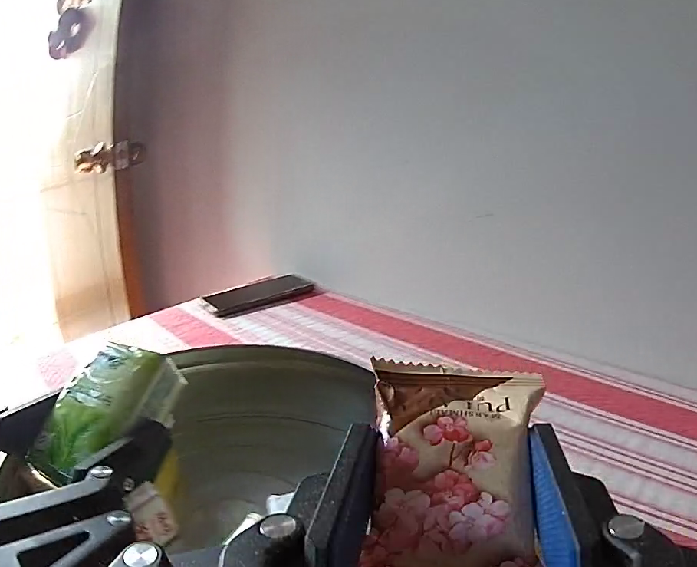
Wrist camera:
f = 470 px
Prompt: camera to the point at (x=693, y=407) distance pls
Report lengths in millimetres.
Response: 325 mm

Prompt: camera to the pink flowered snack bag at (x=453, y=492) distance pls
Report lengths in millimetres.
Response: 103 mm

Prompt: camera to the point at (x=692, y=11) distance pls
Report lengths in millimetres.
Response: 275 mm

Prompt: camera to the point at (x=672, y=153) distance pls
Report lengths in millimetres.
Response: 324 mm

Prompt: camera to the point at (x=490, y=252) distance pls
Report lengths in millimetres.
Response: 455 mm

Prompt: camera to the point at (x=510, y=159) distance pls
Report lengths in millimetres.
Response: 418 mm

